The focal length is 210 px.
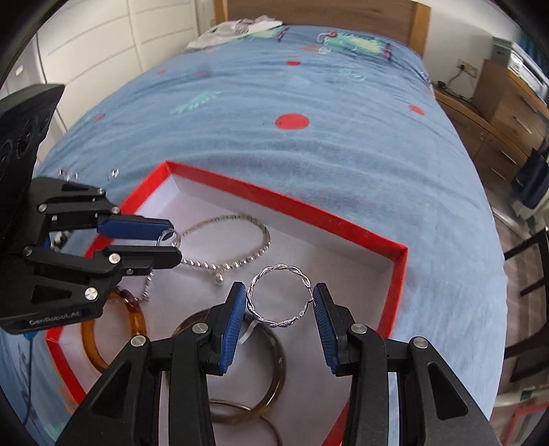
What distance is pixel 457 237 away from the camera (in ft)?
0.496

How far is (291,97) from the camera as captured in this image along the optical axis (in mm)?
303

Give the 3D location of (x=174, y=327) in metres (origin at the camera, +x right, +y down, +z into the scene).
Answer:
(-0.073, 0.065, 0.123)

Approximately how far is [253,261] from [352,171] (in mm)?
126

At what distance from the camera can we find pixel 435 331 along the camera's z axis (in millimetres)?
110

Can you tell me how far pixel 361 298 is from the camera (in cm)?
12.4

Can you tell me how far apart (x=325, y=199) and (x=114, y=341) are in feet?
0.690

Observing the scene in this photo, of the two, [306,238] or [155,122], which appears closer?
[306,238]

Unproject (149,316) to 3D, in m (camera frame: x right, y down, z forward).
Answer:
(-0.096, 0.061, 0.126)

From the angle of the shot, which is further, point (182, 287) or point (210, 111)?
point (210, 111)

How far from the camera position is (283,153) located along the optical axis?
20.8 centimetres

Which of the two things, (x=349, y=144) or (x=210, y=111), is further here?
(x=210, y=111)

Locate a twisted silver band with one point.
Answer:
(280, 297)

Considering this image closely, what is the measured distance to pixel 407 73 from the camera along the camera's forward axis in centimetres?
57.0

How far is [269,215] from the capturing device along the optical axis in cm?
15.3

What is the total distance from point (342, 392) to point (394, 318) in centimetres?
5.4

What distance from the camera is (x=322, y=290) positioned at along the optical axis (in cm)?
10.3

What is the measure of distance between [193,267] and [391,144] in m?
0.262
